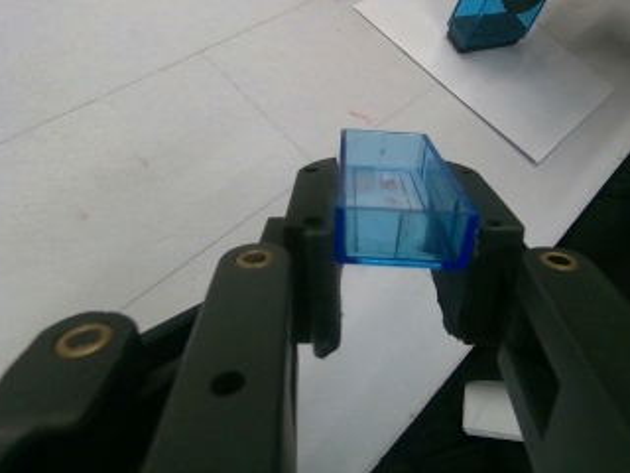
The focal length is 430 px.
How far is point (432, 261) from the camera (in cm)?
9.1
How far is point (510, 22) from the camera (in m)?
0.257
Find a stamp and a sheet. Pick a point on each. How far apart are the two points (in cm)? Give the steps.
Stamp: pixel (487, 22), depth ≈ 25.0 cm
Sheet: pixel (528, 83), depth ≈ 26.9 cm
Gap in the image plane ≈ 4.3 cm
Depth gap = 26.9 - 25.0 = 1.9 cm
Total distance = √(gap in the image plane² + depth gap²) = √(4.3² + 1.9²) = 4.7 cm
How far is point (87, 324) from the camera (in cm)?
6.3
